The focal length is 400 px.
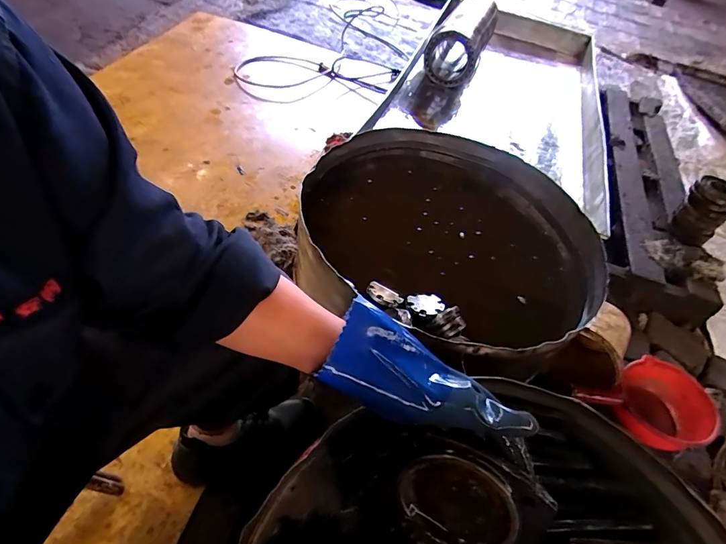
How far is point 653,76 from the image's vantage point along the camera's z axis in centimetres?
170.6

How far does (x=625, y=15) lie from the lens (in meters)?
2.034

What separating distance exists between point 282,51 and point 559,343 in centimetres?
162.9

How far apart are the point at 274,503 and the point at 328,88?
4.709 feet

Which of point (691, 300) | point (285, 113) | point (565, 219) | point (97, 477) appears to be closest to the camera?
point (97, 477)

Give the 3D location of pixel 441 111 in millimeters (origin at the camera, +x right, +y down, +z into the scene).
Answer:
(241, -496, 1229)

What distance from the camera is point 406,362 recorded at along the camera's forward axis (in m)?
0.342

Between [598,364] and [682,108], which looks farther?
[682,108]

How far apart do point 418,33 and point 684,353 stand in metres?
1.701

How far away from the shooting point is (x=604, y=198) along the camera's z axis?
0.980 meters

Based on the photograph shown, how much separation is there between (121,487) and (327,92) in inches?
53.85

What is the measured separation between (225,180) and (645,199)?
1242 millimetres

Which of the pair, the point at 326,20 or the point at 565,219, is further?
the point at 326,20

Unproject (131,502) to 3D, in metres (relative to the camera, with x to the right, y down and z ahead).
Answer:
(-0.384, 0.381, 0.664)

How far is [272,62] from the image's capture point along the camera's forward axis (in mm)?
1599

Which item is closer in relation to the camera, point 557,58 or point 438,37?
point 438,37

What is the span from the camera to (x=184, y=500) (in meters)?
0.678

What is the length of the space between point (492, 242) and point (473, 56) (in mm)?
934

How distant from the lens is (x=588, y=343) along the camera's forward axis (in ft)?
2.852

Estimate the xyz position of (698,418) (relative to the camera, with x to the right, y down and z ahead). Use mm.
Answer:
(621, 271, 750)

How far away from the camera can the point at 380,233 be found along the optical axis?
2.285ft

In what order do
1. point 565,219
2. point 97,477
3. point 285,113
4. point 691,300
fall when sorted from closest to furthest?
point 97,477
point 565,219
point 691,300
point 285,113

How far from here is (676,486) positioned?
45.4 cm
